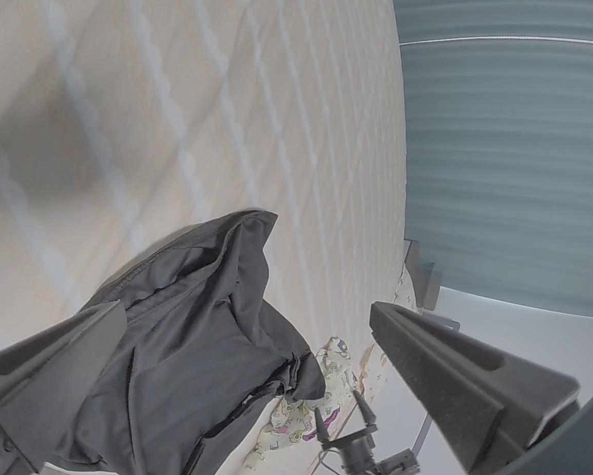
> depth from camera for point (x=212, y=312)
About 12.4 in
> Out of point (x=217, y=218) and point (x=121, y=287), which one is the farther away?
Point (x=217, y=218)
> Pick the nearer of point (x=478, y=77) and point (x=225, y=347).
Point (x=225, y=347)
